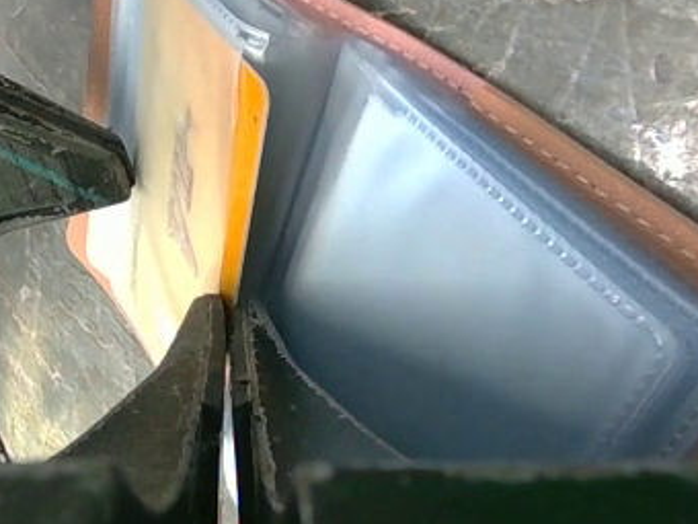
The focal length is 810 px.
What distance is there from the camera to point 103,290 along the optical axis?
0.712 feet

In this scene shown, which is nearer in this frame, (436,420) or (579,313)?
(579,313)

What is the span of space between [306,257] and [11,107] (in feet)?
0.23

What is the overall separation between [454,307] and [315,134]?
3.8 centimetres

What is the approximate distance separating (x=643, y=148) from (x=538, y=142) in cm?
1.3

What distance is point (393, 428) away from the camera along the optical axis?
129 mm

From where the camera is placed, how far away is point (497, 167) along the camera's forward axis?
0.352ft

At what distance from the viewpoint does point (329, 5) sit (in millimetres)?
125

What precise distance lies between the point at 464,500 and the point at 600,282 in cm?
6.9

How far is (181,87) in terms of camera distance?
14.5cm

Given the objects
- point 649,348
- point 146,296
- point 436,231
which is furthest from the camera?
point 146,296

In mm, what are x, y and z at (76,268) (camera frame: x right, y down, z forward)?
(-79, 2, 228)

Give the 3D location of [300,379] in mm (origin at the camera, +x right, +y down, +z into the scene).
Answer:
(-6, 15, 104)

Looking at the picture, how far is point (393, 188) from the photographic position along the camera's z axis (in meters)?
0.12

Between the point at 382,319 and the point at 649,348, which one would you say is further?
the point at 382,319

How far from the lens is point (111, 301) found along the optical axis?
0.21 metres

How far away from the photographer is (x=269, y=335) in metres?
0.12

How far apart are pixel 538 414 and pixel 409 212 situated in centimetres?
3.3

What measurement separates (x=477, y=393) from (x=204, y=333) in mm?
40

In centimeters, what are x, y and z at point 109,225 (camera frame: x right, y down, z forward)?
(-5.9, -0.9, 19.3)

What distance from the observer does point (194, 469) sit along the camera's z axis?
0.07m

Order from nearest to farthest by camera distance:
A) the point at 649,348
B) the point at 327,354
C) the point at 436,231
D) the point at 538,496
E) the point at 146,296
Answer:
the point at 538,496 < the point at 649,348 < the point at 436,231 < the point at 327,354 < the point at 146,296
